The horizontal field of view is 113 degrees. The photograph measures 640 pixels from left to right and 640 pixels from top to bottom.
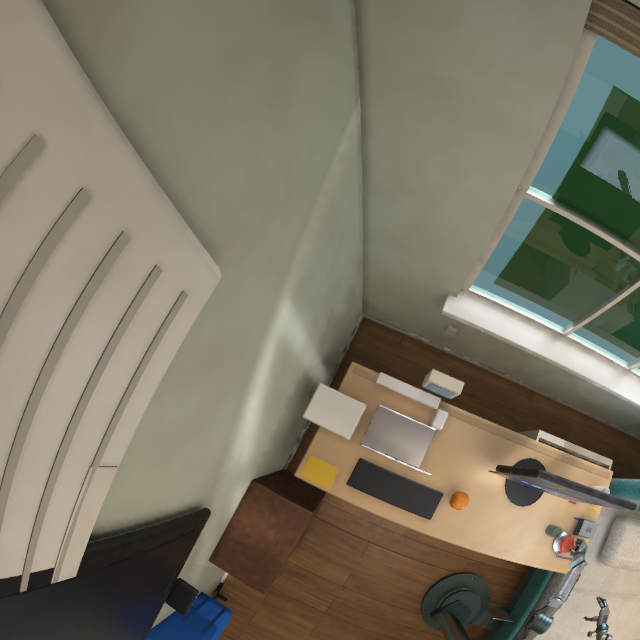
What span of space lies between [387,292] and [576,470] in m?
1.572

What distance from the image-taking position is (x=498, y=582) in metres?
1.616

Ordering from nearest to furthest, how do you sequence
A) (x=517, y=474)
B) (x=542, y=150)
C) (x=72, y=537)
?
(x=72, y=537) → (x=542, y=150) → (x=517, y=474)

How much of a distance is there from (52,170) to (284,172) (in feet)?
1.760

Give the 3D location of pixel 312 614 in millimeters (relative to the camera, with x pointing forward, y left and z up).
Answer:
(1708, 56, -2181)

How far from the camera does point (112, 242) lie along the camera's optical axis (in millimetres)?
313

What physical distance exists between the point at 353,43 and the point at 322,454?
1629mm

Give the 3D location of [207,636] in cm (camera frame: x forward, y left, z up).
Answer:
(103.8, 58.4, -164.2)

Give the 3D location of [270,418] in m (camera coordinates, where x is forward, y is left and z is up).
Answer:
(1.350, 0.214, -0.425)

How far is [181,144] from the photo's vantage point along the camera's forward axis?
1.279ft

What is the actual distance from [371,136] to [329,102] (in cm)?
31.5

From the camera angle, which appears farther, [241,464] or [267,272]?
[241,464]

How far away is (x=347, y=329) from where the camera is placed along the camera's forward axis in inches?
85.73

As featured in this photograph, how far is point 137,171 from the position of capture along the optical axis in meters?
0.301

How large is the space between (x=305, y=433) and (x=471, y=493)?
49.42 inches

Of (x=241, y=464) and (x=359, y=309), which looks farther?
(x=359, y=309)

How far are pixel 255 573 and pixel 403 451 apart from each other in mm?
994

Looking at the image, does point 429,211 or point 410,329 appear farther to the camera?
point 410,329

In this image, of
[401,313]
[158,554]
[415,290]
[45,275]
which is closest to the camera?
[45,275]

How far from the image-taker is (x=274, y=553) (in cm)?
131.6

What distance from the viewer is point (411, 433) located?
1462 millimetres

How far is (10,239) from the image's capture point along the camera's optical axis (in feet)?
0.630

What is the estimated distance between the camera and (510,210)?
3.298 feet
